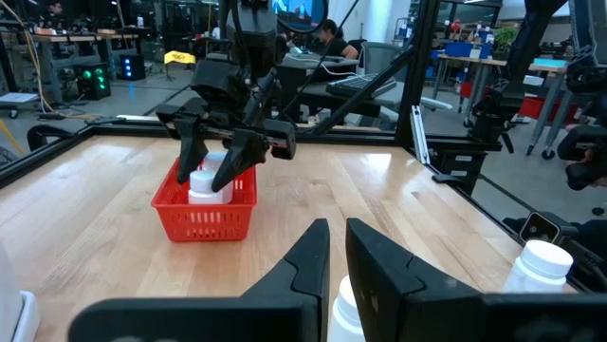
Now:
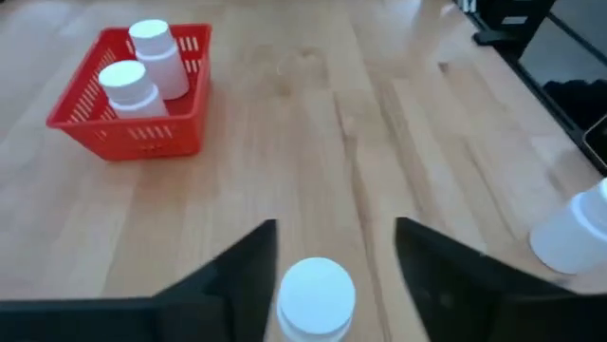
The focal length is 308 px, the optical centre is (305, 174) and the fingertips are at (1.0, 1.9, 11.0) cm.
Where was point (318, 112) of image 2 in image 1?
[330, 217]
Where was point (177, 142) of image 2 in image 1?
[234, 228]
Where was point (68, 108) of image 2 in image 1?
[163, 196]
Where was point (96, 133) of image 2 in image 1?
[178, 214]
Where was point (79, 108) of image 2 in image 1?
[166, 198]
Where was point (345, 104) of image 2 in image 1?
[349, 213]
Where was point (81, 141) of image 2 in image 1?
[163, 220]
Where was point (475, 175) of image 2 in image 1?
[452, 259]
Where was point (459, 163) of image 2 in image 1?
[439, 252]
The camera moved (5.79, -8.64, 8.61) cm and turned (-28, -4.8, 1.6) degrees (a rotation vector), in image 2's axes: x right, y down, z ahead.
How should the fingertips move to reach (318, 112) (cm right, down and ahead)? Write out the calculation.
Match in image 1: (330, 217)
Lens distortion: small
With the camera's turn undone = (330, 217) rotated by (28, 4.8, -1.6) degrees = (358, 60)
Disparity in y = 60 − 112 = -52 px
Pixels from centre = 60 − 174 = -114 px
Depth = (focal length × move down − pixels from centre × move ahead) ÷ disparity = (308 × (-8.64) − (-114) × 8.61) ÷ (-52) = (-2661.12 − (-981.54)) ÷ (-52) = -1679.58 ÷ (-52) = 32.3 cm
Right of the camera = (x − centre x) × depth ÷ focal length = (318 − 305) × 32.3 ÷ 308 = 1.4 cm
Down from the camera = (y − centre y) × depth ÷ focal length = (112 − 174) × 32.3 ÷ 308 = -6.5 cm
Offset = (right, down, depth) − fingertips = (1.4, -6.5, 32.3) − (1.0, 1.9, 11.0) = (0.4, -8.4, 21.3) cm
Would closing now pinch that exact spot? no
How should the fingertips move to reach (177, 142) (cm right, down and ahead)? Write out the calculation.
Match in image 1: (234, 228)
Lens distortion: small
With the camera's turn undone = (234, 228) rotated by (28, 4.8, -1.6) degrees = (259, 76)
Disparity in x = 259 − 177 = 82 px
Pixels from centre = 259 − 305 = -46 px
Depth = (focal length × move right − pixels from centre × move ahead) ÷ disparity = (308 × 5.79 − (-46) × 8.61) ÷ 82 = (1783.32 − (-396.06)) ÷ 82 = 2179.38 ÷ 82 = 26.6 cm
Right of the camera = (x − centre x) × depth ÷ focal length = (177 − 305) × 26.6 ÷ 308 = -11.1 cm
Down from the camera = (y − centre y) × depth ÷ focal length = (142 − 174) × 26.6 ÷ 308 = -2.8 cm
Offset = (right, down, depth) − fingertips = (-11.1, -2.8, 26.6) − (1.0, 1.9, 11.0) = (-12.1, -4.7, 15.6) cm
Would closing now pinch that exact spot? no
